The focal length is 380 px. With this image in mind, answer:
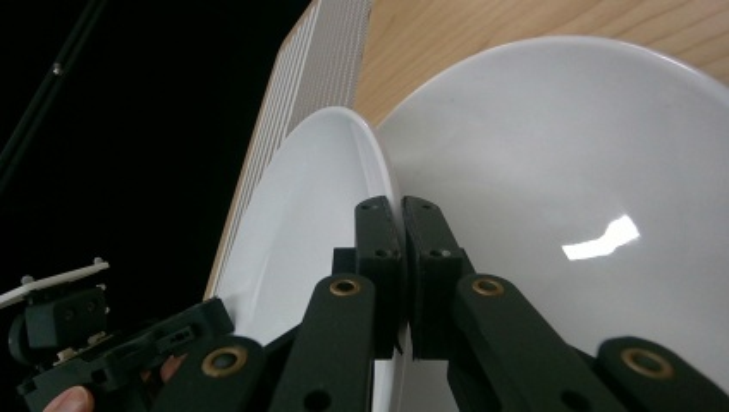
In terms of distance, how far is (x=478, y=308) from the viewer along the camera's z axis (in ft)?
0.205

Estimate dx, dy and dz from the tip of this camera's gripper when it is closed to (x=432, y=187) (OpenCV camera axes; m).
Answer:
(0.023, -0.015, 0.061)

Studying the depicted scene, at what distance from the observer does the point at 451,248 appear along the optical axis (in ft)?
0.252

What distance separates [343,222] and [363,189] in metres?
0.024

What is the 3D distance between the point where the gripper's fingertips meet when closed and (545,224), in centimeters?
5.4

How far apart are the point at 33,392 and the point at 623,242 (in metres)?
0.295

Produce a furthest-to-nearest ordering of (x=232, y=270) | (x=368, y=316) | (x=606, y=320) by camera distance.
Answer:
1. (x=232, y=270)
2. (x=606, y=320)
3. (x=368, y=316)

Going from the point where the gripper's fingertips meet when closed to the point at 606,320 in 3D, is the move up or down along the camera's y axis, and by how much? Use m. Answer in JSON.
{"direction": "down", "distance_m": 0.025}

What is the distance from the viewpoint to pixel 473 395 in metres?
0.066

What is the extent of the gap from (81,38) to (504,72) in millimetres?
1219

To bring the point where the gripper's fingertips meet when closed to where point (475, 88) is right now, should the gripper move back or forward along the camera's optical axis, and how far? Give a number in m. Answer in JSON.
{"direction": "forward", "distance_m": 0.039}

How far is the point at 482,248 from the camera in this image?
0.471ft

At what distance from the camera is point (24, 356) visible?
230 mm

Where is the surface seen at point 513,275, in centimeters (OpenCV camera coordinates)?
(5.2, 2.4, 12.9)

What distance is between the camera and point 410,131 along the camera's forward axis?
0.184 m

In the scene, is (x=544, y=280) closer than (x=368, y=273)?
No

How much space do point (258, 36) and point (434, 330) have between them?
1.354 m

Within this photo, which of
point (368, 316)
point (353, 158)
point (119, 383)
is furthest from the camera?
point (119, 383)

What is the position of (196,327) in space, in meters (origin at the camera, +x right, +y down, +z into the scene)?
(-0.102, 0.075, 0.228)

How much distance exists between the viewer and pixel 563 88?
0.122 meters

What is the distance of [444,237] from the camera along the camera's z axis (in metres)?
0.081

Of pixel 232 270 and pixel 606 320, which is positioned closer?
pixel 606 320

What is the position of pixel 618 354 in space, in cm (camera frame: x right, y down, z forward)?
(3.6, 2.1, 5.2)

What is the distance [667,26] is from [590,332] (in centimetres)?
9.6

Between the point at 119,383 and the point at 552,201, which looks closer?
the point at 552,201

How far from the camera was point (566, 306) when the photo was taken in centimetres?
11.1

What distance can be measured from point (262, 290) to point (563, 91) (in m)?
0.200
